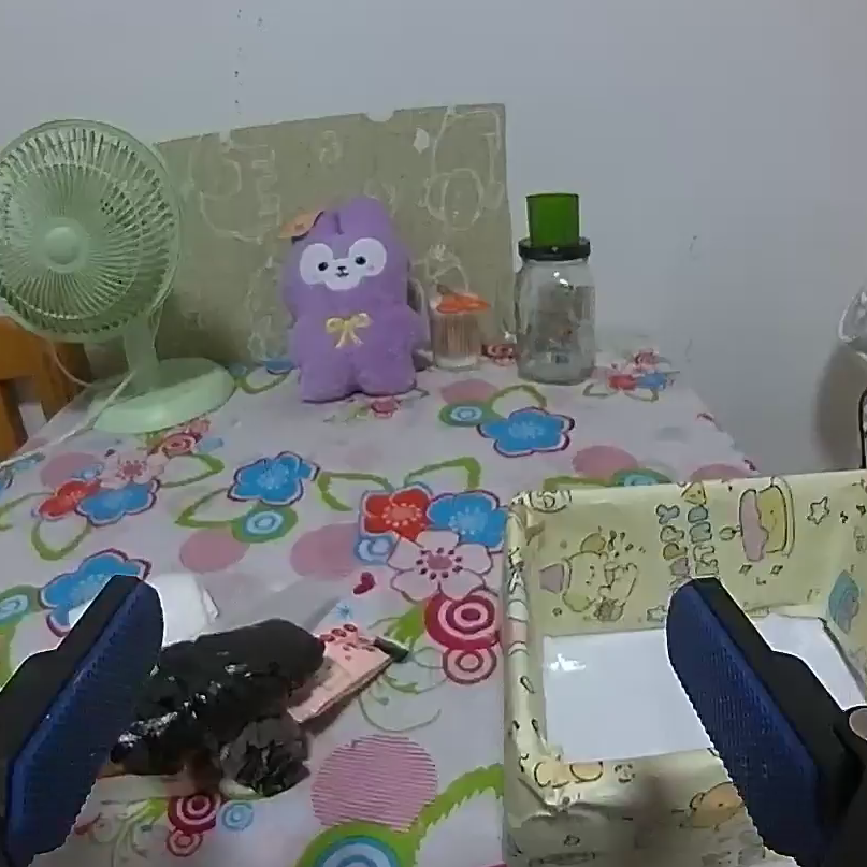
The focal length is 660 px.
### how far the green lid at <552, 215> from the green desk fan at <74, 225>
Roughly is fine.
0.45 m

### Judging by the image, how wide do you think the purple plush toy at <355, 336> is? Roughly is fine.
0.13 m

### Which one is farther, camera-wise: the yellow paper-covered box at <833, 549> or the green desk fan at <74, 225>?
the green desk fan

### Can you estimate how far the purple plush toy at <355, 336> is from the yellow paper-covered box at <833, 549>? Roughly is fine.
0.48 m

